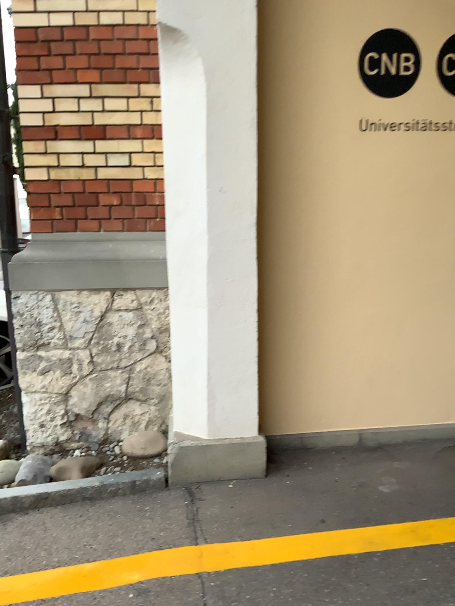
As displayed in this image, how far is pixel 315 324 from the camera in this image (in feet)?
9.07

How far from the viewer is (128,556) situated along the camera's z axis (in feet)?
6.67

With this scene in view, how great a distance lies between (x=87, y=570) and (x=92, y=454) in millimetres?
868

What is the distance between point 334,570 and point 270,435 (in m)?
0.97

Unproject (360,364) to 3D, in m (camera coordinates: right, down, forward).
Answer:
(0.75, 0.38, 2.83)

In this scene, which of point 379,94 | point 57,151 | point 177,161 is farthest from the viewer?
point 57,151

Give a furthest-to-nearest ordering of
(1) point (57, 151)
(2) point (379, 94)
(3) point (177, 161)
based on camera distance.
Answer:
(1) point (57, 151), (2) point (379, 94), (3) point (177, 161)

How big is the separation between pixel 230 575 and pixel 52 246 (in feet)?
6.08

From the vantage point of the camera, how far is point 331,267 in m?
2.71

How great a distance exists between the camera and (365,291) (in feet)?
9.04

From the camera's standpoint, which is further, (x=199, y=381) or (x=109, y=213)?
(x=109, y=213)

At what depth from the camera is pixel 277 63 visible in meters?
2.48

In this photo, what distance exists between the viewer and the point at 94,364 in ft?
9.39

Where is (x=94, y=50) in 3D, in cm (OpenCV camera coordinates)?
(-69, -129, 263)

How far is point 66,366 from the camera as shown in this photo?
2.85 metres

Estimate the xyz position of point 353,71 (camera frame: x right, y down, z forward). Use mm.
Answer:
(634, -1130, 2520)

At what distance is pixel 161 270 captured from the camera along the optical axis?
281cm

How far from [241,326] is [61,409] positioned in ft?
4.01

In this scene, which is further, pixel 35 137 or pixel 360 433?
pixel 360 433

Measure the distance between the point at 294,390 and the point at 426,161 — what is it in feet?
4.67

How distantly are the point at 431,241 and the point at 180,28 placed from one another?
1669 mm

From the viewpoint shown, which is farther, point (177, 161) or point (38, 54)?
point (38, 54)

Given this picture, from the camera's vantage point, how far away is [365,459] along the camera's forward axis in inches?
108
